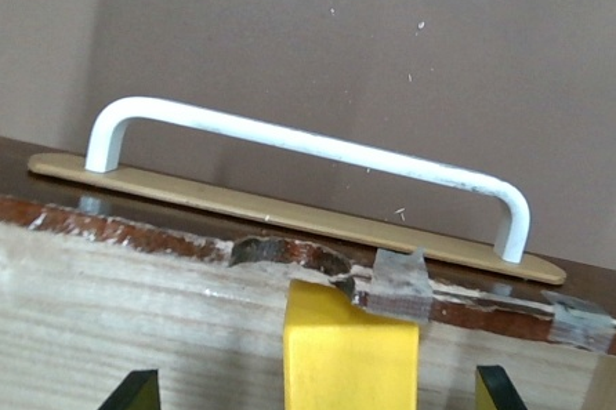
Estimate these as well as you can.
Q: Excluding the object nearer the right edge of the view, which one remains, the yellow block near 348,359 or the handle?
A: the handle
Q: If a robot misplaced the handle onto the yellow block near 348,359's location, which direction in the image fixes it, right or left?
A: left
